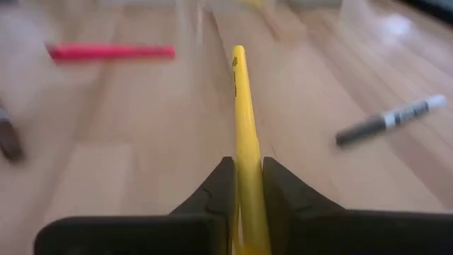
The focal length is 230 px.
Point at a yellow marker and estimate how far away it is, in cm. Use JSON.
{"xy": [255, 233], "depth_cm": 8.2}
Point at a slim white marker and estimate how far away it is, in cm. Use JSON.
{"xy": [381, 122], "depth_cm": 19.0}
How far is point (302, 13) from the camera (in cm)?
38.3
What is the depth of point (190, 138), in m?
0.180
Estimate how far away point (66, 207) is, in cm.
13.7
